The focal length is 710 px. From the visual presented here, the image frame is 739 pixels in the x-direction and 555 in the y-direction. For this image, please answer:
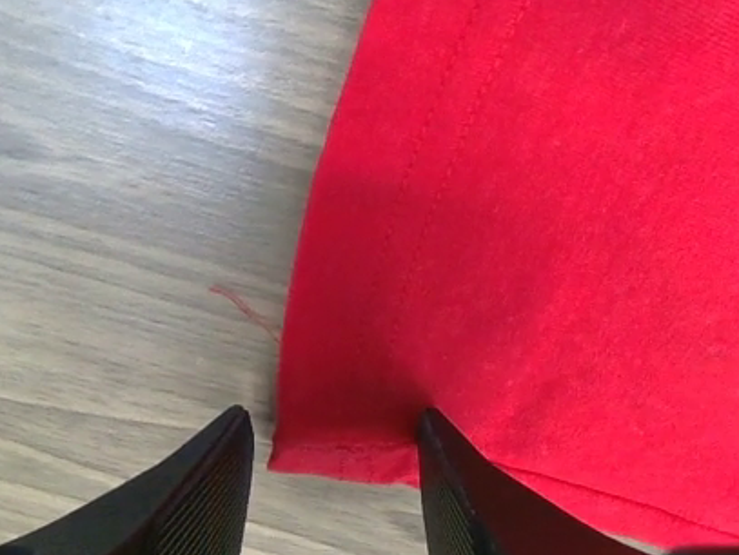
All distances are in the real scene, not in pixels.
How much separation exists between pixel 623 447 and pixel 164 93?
0.112 meters

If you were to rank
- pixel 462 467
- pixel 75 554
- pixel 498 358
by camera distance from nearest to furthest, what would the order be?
pixel 75 554
pixel 462 467
pixel 498 358

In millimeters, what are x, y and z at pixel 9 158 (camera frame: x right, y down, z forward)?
(-64, -21, 127)

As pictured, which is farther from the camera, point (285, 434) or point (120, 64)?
point (285, 434)

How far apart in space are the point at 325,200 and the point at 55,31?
1.99 inches

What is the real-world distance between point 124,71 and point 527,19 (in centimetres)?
6.4

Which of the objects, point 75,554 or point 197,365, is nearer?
point 75,554

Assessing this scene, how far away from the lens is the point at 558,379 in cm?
13.9

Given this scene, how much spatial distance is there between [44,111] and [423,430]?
3.42 inches

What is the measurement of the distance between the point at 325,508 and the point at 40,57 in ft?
0.373

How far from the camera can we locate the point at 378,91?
4.44 inches

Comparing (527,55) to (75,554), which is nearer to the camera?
(75,554)

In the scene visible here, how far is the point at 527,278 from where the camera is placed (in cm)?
12.8

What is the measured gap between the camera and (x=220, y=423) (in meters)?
0.132

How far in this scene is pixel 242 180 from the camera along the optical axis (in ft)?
0.411

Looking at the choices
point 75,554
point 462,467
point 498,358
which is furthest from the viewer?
point 498,358

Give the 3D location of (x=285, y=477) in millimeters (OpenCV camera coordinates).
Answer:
(-20, 47, 164)

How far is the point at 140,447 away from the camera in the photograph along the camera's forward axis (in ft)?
0.536

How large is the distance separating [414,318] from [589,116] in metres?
0.047

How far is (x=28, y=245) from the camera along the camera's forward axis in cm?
13.7

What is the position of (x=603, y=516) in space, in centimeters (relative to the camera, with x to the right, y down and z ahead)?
(5.3, 5.4, 15.6)

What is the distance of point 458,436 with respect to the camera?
12.3 cm

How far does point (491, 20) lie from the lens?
10.5 centimetres
